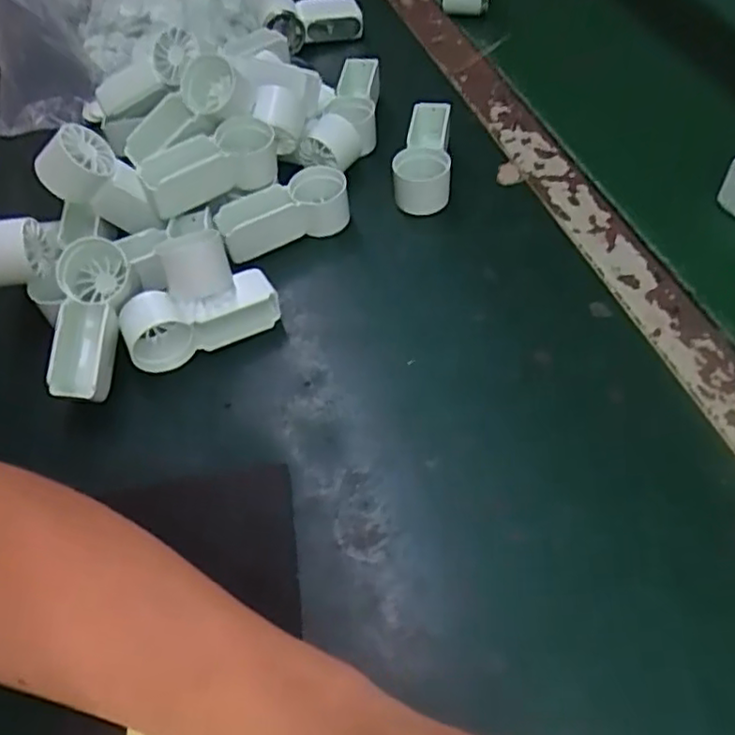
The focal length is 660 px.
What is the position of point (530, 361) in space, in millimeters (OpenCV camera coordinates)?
(99, -4, 398)

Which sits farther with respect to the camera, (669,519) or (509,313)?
(509,313)

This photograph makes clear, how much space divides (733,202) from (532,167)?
0.142 m

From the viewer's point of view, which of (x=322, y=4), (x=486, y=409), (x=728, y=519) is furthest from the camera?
(x=322, y=4)

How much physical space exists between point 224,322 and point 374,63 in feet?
0.990

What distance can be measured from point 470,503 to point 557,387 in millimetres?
92

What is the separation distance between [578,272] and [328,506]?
0.226 m

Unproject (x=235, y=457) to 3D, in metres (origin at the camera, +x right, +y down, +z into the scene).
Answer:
(-0.074, 0.051, 0.372)

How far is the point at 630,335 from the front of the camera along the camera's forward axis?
1.327 ft

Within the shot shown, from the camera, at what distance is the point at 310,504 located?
34.7 cm

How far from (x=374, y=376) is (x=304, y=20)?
14.75 inches

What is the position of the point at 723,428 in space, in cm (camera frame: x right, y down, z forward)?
(19.7, 3.4, 36.4)

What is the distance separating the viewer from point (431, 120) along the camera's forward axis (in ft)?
1.722

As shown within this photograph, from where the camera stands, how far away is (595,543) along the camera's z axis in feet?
1.067

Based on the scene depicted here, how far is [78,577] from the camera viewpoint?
260 millimetres

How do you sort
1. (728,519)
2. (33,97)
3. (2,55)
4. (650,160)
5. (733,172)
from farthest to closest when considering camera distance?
1. (650,160)
2. (33,97)
3. (2,55)
4. (733,172)
5. (728,519)

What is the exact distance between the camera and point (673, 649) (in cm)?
29.3

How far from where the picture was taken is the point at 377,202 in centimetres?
49.1

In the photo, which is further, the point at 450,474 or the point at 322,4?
the point at 322,4

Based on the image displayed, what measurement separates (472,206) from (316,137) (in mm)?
127

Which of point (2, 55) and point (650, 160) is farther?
point (650, 160)

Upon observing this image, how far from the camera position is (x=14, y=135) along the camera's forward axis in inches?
21.79

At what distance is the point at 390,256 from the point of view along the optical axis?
1.469 ft
